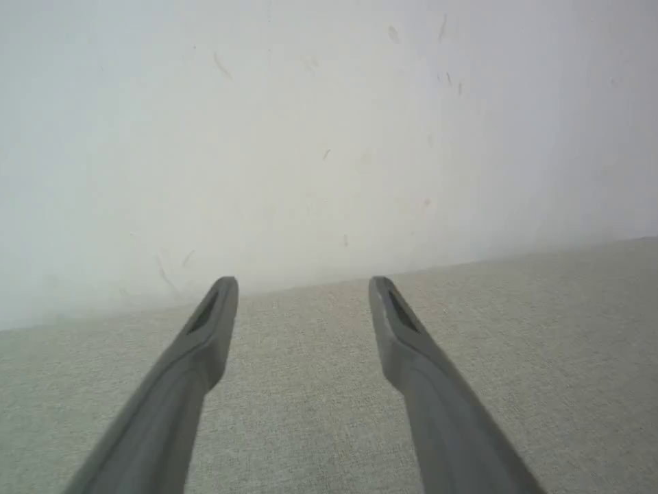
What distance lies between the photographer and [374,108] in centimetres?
43.6

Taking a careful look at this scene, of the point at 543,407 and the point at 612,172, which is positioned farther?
the point at 612,172

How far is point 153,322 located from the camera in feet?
1.02

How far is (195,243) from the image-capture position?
45.8 centimetres

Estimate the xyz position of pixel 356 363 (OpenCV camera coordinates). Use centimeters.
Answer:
(2.0, 8.2, 24.2)

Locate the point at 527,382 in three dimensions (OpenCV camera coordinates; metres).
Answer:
(0.125, 0.085, 0.217)

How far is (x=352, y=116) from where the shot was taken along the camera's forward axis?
434mm

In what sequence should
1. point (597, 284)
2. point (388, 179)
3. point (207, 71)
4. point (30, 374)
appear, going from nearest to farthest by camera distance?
1. point (30, 374)
2. point (597, 284)
3. point (207, 71)
4. point (388, 179)

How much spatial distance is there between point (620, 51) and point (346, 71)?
41.8 cm

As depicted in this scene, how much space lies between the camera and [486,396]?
0.688 feet

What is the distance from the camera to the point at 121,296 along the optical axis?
46.6cm

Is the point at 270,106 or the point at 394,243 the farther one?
the point at 394,243

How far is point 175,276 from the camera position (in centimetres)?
47.0

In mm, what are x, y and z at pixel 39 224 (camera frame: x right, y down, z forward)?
(-367, -29, 404)

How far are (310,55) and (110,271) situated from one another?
1.266 feet

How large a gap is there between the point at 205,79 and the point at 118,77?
9.7 cm

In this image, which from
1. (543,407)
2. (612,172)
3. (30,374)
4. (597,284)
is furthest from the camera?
(612,172)

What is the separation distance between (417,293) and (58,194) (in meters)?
0.44

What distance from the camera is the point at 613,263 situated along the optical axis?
34.8cm

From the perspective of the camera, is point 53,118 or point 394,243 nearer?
point 53,118

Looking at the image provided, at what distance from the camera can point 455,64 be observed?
1.434ft

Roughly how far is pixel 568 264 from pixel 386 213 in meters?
0.23

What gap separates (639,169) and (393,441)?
2.204 feet
